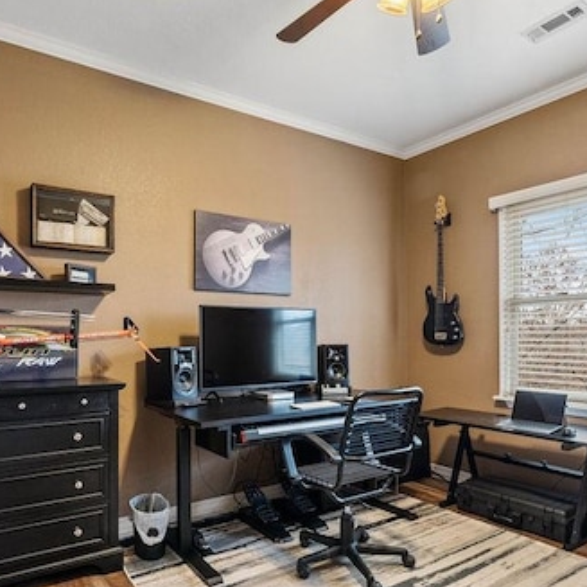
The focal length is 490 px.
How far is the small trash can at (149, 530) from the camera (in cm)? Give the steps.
Opposite edges: (148, 492), (155, 560)
True size ≈ 34.9 cm
Size in pixels = √((155 - 148)² + (560 - 492)²) = 68 px
Distance from the camera = focal length × true size / size in pixels = 490 × 34.9 / 68 = 251.5 cm
